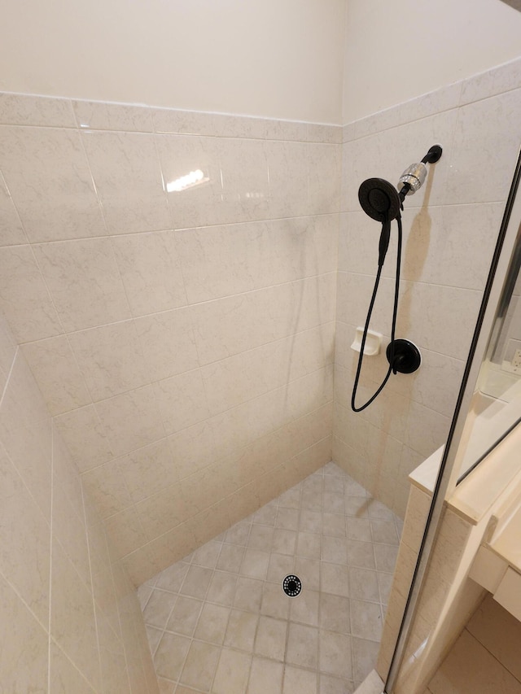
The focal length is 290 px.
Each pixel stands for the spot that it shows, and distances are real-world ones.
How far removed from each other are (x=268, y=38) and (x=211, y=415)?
1.40 metres

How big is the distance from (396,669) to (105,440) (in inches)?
48.6

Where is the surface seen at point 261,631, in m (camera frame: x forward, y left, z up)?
(1.22, -0.01, -1.19)

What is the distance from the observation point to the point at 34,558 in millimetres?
518

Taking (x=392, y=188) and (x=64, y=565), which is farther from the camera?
(x=392, y=188)

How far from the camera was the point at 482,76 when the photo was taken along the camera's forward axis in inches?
32.0

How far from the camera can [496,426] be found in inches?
27.8

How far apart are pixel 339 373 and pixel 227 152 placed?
118 cm

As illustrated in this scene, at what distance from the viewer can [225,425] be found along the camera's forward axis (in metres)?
1.38

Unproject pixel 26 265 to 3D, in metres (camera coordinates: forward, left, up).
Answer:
(0.82, 0.65, 0.23)

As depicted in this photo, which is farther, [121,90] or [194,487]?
[194,487]

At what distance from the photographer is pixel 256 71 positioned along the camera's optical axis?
3.23ft

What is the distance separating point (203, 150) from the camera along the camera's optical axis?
96 centimetres

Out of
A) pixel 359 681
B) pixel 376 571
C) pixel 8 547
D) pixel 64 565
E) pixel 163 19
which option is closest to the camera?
pixel 8 547

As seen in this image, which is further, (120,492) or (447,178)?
(120,492)

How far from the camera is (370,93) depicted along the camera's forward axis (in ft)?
3.54

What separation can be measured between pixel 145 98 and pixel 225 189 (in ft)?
1.07

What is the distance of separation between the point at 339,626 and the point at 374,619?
0.15m

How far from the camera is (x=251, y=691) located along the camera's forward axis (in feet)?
3.51

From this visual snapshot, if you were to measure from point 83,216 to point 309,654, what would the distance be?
176 centimetres

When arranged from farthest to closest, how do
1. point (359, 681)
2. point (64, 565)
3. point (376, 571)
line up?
1. point (376, 571)
2. point (359, 681)
3. point (64, 565)

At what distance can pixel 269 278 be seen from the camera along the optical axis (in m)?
1.24

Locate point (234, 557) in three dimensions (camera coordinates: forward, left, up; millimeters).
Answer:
(1486, 130, -1071)
